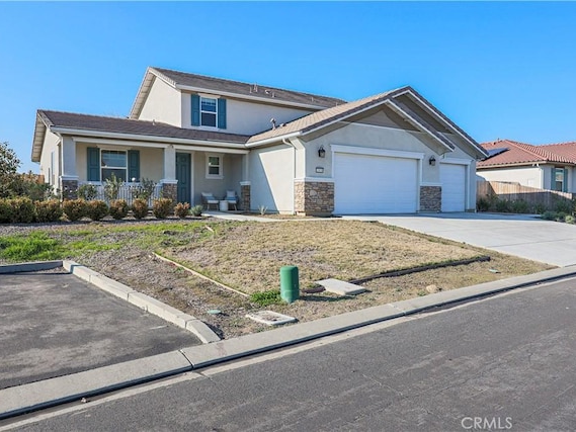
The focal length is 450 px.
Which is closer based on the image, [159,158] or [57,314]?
[57,314]

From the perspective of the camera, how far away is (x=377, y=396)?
13.0 feet

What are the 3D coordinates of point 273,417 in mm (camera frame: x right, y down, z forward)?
(-113, 1609, 3607)

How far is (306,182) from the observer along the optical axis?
17504 mm

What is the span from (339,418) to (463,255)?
27.5ft

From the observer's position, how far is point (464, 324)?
243 inches

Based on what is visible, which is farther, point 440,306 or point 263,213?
point 263,213

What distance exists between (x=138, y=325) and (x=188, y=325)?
0.74 meters

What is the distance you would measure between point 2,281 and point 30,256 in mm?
1730

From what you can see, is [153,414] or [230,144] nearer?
[153,414]

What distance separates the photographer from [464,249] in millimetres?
12034

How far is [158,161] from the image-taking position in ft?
67.6

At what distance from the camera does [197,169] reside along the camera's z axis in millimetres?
21456

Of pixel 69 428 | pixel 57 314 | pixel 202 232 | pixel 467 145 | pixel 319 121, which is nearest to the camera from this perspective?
pixel 69 428

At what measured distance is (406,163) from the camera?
20.9m

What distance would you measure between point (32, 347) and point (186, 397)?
2.29 meters

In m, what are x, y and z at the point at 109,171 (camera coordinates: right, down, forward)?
(-7.70, -1.93, 19.69)

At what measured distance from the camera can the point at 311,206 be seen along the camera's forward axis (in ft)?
58.0

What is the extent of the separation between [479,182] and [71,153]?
77.1 feet

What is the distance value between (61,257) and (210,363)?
6.96m

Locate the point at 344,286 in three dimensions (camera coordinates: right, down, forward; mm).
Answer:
(979, 1223, 7766)

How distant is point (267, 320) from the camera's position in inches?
239

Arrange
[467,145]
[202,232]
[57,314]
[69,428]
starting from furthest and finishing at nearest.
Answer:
1. [467,145]
2. [202,232]
3. [57,314]
4. [69,428]
